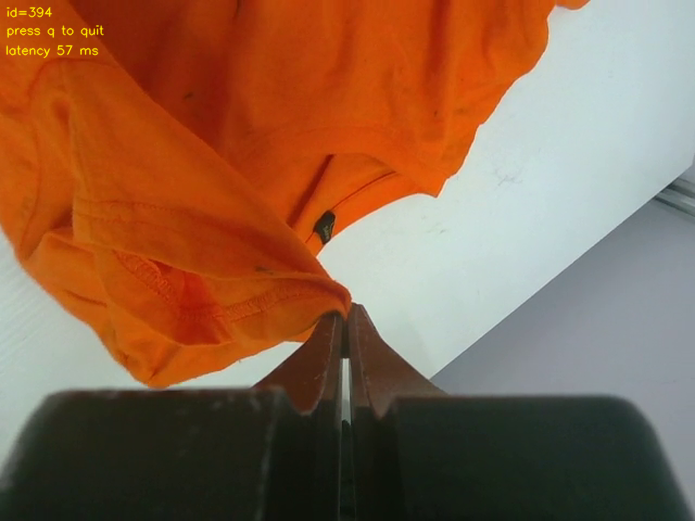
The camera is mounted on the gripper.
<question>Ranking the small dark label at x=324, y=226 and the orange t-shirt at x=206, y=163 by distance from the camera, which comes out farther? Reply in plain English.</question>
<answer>Farther: the small dark label</answer>
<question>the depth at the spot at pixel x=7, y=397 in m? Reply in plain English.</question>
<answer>It's about 0.256 m away.</answer>
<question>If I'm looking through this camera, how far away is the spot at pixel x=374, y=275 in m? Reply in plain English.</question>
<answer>It's about 0.351 m away.</answer>
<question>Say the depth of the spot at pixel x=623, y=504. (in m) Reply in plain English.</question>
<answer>Somewhere near 0.028 m.</answer>
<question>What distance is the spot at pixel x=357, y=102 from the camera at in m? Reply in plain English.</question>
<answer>Somewhere near 0.249 m.</answer>
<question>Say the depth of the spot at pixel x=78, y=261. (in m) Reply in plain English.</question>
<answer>About 0.206 m from the camera.</answer>
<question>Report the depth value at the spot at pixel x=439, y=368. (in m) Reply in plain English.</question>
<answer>Close to 0.493 m.</answer>
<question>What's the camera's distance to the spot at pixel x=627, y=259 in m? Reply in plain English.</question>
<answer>I'd say 0.537 m.</answer>
